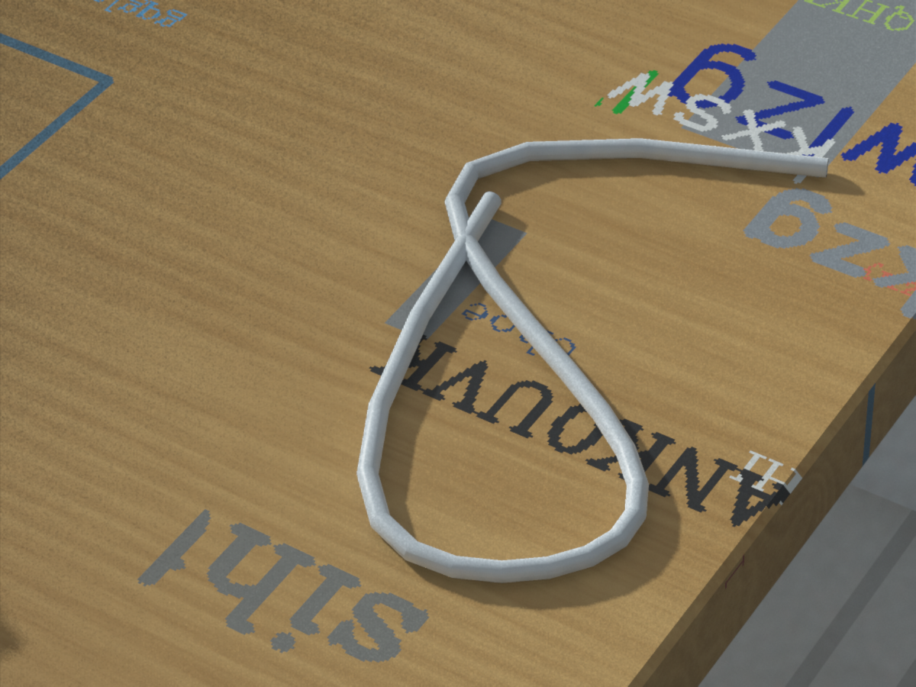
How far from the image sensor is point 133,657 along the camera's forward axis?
24.15 inches

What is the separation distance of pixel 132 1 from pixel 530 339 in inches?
7.40

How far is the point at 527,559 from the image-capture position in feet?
2.046

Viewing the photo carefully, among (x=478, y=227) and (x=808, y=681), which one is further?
(x=808, y=681)

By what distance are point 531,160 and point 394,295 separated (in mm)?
62

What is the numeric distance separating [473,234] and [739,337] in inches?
2.94

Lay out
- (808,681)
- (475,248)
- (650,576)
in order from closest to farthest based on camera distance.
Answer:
(650,576) < (475,248) < (808,681)

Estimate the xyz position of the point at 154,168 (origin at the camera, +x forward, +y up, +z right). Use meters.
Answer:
(0.739, 0.047, -0.081)

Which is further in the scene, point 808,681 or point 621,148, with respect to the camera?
point 808,681

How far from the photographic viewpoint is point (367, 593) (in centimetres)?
62.5

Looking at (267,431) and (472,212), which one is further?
(472,212)

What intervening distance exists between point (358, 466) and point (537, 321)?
0.064 metres

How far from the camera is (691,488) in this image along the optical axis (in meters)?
0.645

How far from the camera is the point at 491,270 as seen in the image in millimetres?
696

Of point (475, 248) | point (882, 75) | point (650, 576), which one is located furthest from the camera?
point (882, 75)

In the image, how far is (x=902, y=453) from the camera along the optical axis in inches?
69.09

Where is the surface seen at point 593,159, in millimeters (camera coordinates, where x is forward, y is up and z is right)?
(733, 49, 36)

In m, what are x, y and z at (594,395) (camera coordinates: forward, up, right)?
(0.661, -0.012, 0.033)

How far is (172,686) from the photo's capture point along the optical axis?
0.607 metres

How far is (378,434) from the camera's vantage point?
0.655 m

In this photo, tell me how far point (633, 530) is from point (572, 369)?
54mm

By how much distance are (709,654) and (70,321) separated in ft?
0.601

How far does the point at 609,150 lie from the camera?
2.397 ft
